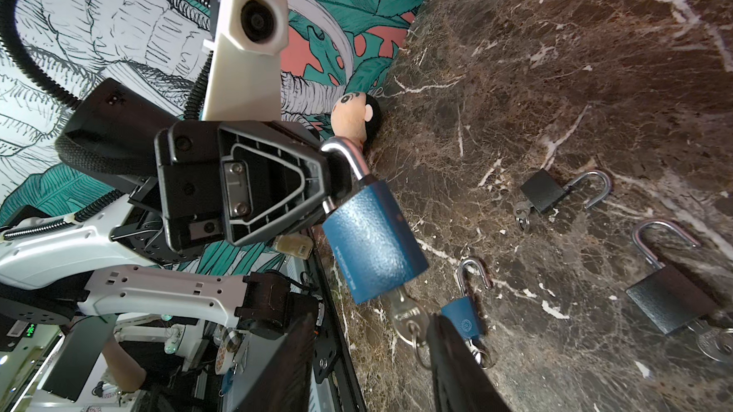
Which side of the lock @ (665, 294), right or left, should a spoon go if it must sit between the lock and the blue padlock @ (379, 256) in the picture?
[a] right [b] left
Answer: [b] left
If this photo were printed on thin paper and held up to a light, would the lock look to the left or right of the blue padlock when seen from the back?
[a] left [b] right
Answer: [a] left
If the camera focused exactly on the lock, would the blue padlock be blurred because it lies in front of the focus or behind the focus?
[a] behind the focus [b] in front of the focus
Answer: [b] in front of the focus
